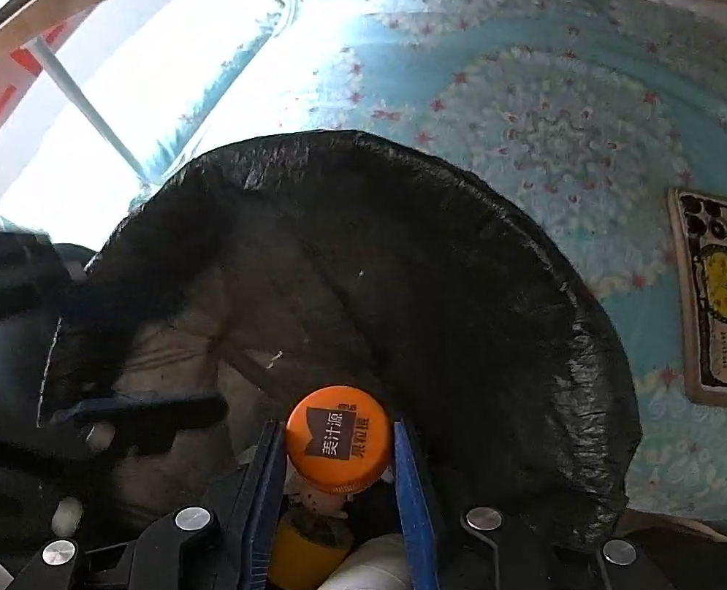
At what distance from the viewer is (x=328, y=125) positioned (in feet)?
1.260

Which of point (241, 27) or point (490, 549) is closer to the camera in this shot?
point (490, 549)

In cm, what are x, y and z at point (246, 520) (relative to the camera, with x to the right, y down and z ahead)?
(-2.4, 4.5, 8.1)

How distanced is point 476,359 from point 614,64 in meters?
0.342

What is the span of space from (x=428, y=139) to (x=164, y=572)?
1.124 ft

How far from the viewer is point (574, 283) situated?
0.355 feet

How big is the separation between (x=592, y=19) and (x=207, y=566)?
1.699 feet

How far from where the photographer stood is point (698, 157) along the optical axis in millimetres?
276

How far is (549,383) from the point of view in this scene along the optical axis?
0.117 m

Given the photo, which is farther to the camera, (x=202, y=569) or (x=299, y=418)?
(x=299, y=418)

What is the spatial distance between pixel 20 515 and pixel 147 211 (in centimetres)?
13.6

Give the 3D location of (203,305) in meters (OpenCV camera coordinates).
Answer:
(-0.084, 0.005, 0.227)

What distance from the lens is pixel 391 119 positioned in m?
0.364

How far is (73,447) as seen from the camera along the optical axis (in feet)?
0.325

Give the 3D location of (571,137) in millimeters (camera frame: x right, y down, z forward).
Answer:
(161, -124, 307)

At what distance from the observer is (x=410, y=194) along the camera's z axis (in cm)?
14.3

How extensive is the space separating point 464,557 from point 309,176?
0.131 metres

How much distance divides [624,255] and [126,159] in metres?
0.448

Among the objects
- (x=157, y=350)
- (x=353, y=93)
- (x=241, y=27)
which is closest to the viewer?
(x=157, y=350)

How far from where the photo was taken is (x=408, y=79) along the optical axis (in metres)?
0.379

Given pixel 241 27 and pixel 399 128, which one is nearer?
pixel 399 128

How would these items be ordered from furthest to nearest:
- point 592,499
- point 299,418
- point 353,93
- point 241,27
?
1. point 241,27
2. point 353,93
3. point 299,418
4. point 592,499

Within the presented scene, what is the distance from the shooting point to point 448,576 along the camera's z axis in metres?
0.066
